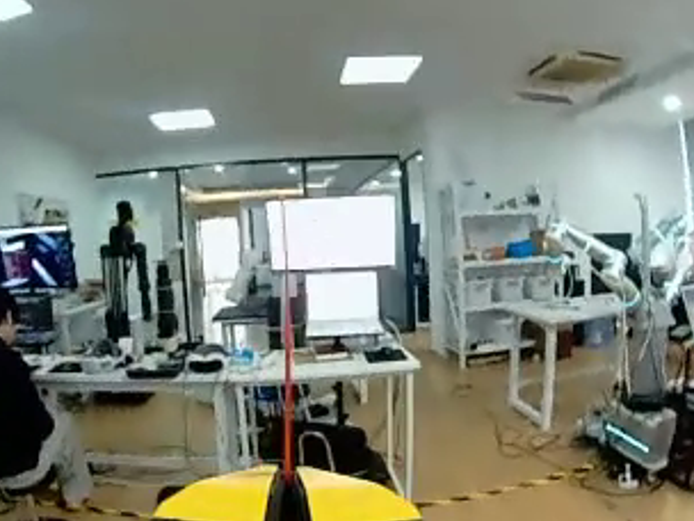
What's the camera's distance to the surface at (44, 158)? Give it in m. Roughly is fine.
4.26 metres
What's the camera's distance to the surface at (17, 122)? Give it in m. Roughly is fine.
3.60 metres
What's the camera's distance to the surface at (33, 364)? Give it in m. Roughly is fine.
1.87 metres
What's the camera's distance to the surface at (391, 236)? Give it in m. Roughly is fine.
2.31 metres
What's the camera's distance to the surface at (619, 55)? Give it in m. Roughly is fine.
3.18 metres
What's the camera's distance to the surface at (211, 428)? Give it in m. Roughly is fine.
3.19 metres
